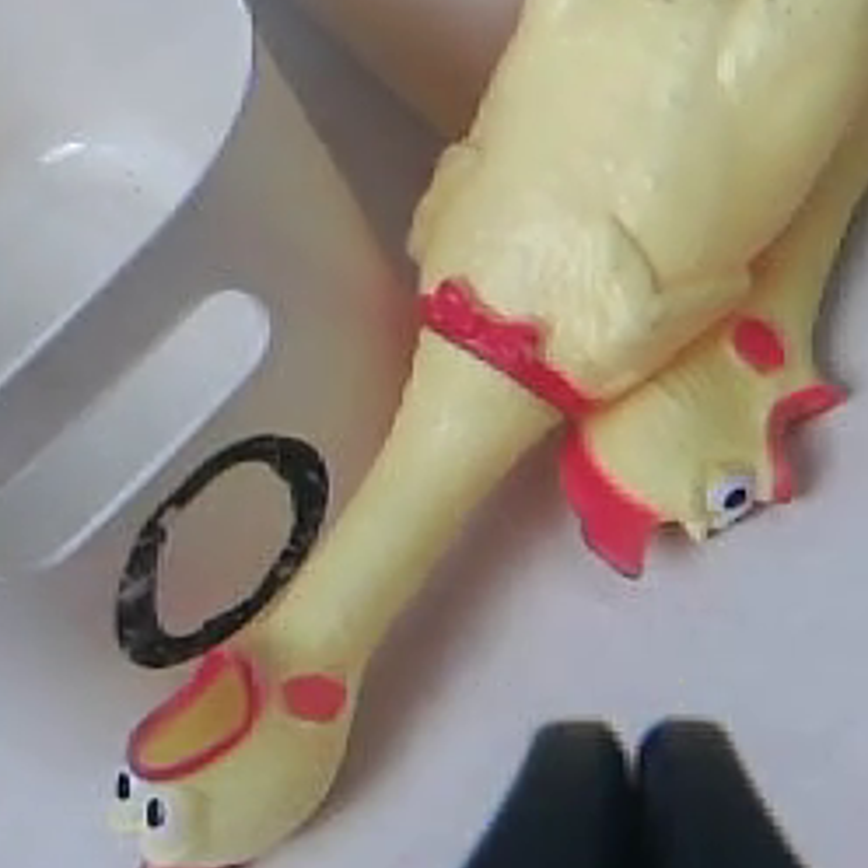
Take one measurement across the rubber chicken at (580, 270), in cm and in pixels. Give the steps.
True span ≈ 7.5 cm
Edges: (428, 193), (706, 334)
Span in pixels = sqrt((706 - 428)^2 + (334 - 193)^2) = 312 px
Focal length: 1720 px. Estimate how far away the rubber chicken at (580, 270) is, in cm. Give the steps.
Distance = focal length * true span / span in pixels = 1720 * 7.5 / 312 = 41.3 cm
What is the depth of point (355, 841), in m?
0.425
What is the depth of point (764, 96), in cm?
39.8
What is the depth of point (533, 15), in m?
0.418
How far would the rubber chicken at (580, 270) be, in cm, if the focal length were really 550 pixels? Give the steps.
Distance = focal length * true span / span in pixels = 550 * 7.5 / 312 = 13.2 cm
